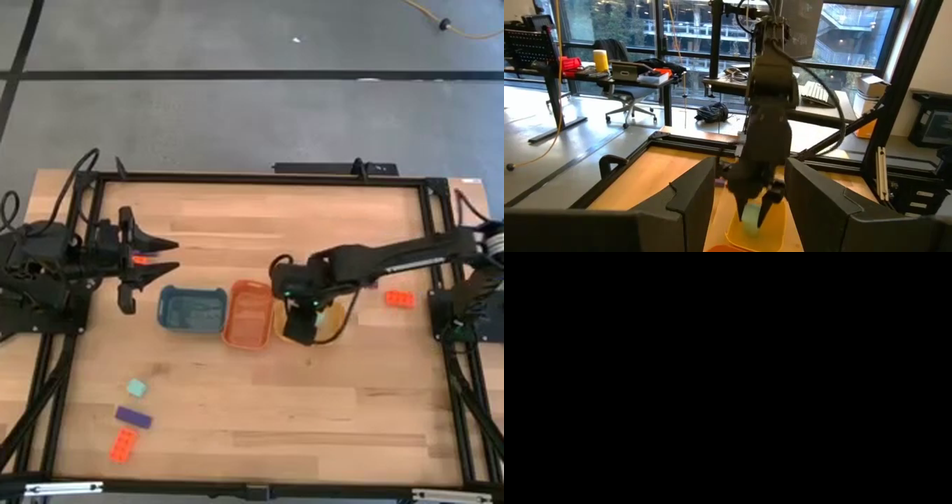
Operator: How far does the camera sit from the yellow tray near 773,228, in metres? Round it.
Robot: 0.5 m
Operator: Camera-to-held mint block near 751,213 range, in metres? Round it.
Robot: 0.4 m
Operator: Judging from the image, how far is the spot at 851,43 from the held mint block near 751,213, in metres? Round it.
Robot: 3.4 m
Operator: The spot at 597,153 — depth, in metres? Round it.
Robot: 2.5 m
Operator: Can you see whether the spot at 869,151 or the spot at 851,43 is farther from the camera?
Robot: the spot at 851,43
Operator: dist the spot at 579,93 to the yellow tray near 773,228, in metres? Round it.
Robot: 4.5 m
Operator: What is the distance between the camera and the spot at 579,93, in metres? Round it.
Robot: 3.9 m
